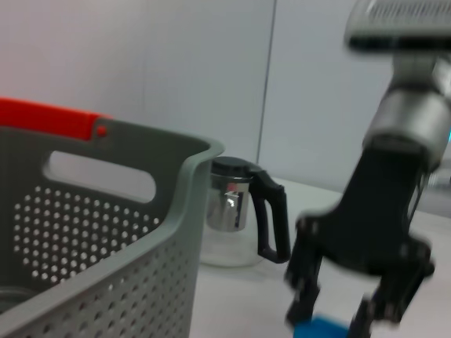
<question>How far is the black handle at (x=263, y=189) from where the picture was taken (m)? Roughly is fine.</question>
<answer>Seen from the camera, the black handle at (x=263, y=189) lies at a depth of 0.55 m.</answer>
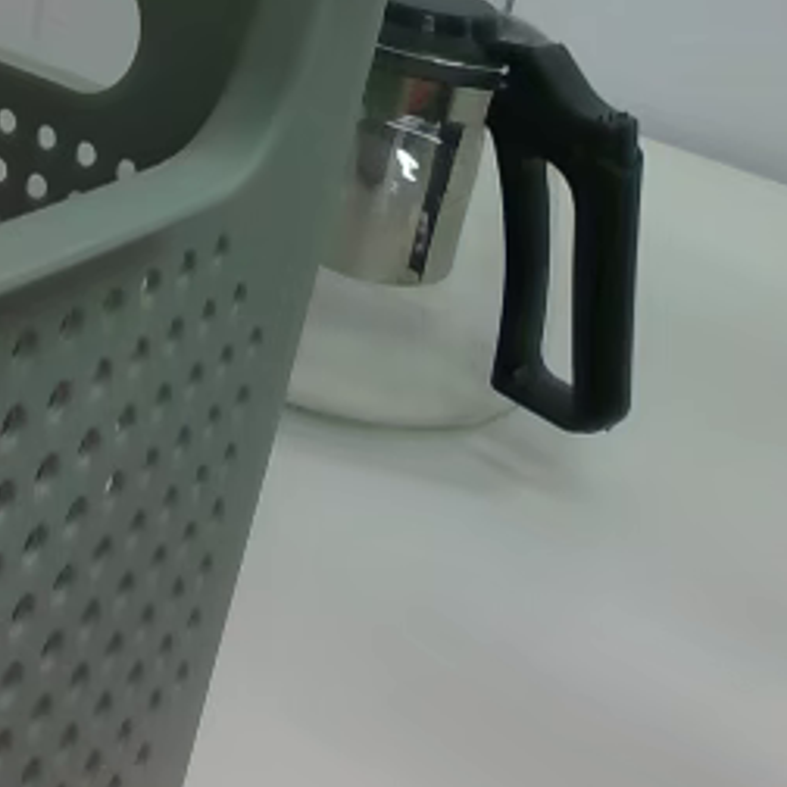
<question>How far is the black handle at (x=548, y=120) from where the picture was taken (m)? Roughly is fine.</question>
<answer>Seen from the camera, the black handle at (x=548, y=120) lies at a depth of 0.53 m.</answer>
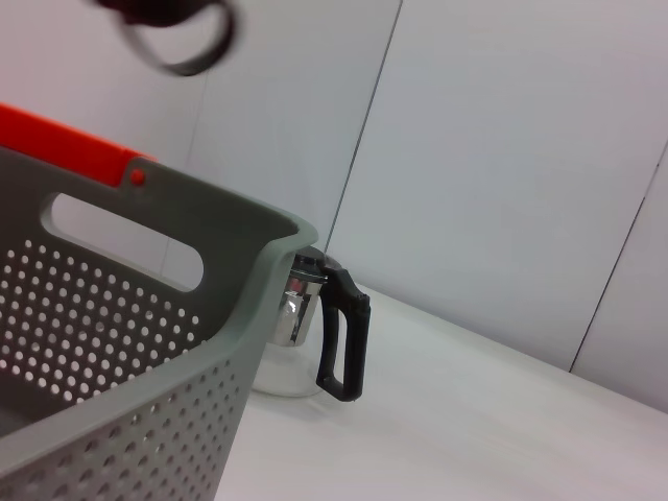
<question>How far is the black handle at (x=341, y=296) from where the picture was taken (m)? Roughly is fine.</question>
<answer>Seen from the camera, the black handle at (x=341, y=296) lies at a depth of 0.52 m.</answer>
